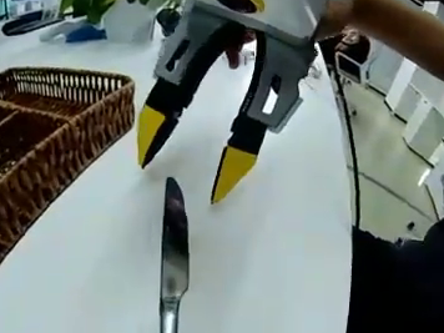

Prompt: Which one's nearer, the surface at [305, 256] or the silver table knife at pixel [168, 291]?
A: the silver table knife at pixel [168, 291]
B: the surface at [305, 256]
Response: A

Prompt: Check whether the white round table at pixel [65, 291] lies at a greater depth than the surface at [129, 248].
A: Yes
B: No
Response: B

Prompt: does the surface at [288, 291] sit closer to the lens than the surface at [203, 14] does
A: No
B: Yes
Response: A

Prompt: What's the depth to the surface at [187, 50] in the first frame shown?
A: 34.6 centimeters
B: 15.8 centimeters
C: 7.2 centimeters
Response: B

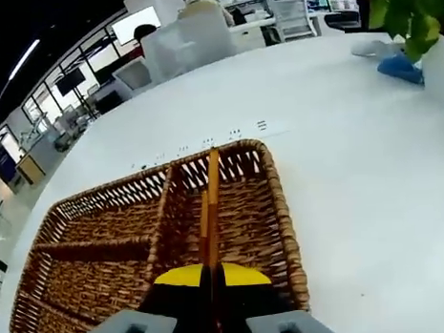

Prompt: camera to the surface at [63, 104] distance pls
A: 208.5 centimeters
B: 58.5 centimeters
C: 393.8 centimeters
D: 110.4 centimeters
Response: C

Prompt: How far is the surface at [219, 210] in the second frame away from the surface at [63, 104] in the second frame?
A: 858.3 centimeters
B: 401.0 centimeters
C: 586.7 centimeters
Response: C

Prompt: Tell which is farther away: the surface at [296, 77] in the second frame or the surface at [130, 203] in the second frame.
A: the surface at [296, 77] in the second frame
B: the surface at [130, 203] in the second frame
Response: A

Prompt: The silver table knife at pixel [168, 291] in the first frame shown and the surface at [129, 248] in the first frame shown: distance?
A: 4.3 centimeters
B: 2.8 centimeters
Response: A

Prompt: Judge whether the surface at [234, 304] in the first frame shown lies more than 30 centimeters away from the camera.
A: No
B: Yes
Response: A

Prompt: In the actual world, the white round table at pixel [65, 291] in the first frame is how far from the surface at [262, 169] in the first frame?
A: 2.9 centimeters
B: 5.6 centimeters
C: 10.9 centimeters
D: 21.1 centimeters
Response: D

